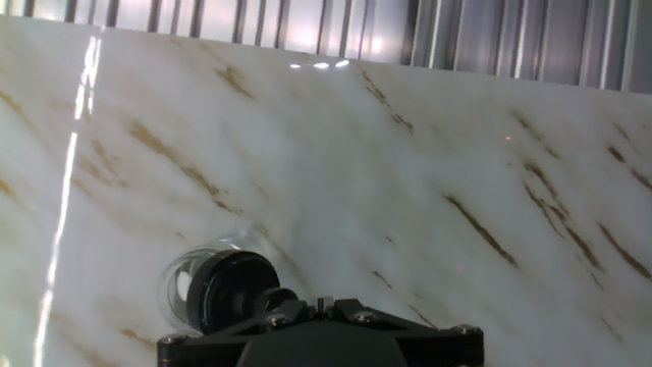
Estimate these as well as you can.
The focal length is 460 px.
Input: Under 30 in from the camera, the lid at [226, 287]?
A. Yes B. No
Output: A.
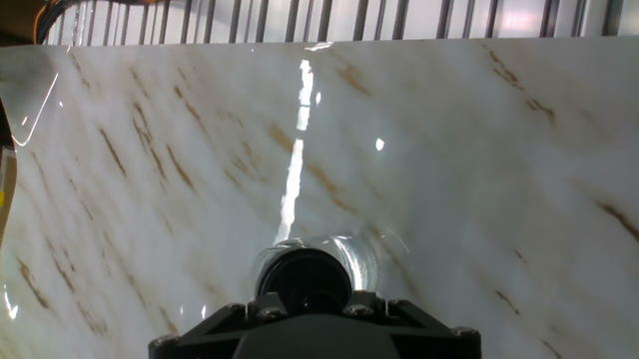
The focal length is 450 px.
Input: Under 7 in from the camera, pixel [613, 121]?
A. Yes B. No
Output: B.
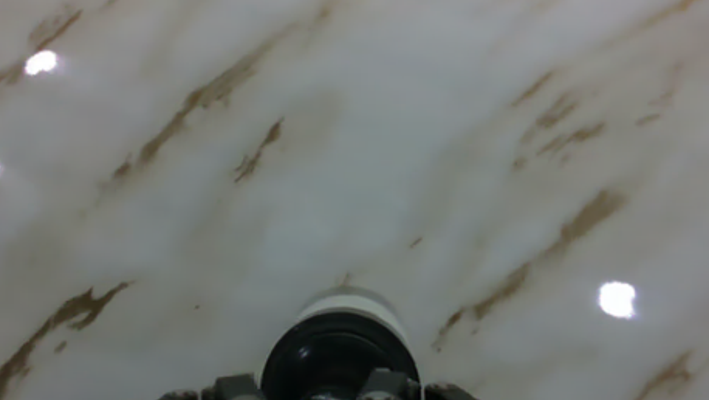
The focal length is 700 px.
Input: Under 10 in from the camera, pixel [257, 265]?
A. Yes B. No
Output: B.
